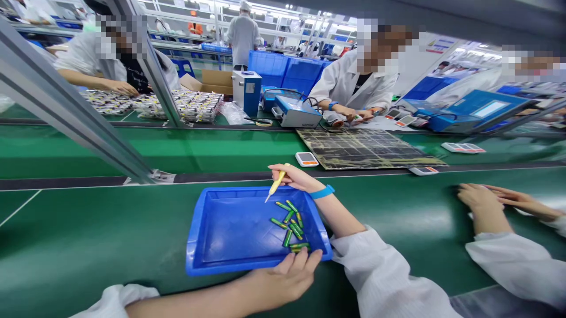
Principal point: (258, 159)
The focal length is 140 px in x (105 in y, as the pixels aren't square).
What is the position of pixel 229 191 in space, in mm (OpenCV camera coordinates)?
(-68, 101, 327)

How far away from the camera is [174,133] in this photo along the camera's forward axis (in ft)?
2.111

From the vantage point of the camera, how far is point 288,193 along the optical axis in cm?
39.1

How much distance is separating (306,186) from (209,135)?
1.960 feet

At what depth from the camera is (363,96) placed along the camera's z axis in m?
0.937

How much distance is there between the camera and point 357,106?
1.013 m

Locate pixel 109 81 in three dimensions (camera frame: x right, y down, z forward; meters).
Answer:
(-0.704, -0.484, 0.651)

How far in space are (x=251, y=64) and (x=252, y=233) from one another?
2.586 meters

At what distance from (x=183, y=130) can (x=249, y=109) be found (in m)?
0.341

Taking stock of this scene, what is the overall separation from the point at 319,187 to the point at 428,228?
15.49 inches

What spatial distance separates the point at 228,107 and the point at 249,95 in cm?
13.2

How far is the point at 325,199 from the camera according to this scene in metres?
0.308

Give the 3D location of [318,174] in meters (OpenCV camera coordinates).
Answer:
(0.204, 0.067, 0.474)

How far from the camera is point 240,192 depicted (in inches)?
13.96

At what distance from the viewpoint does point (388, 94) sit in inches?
33.67

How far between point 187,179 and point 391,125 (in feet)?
4.025

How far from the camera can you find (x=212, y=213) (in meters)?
0.341

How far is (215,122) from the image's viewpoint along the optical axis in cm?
63.6
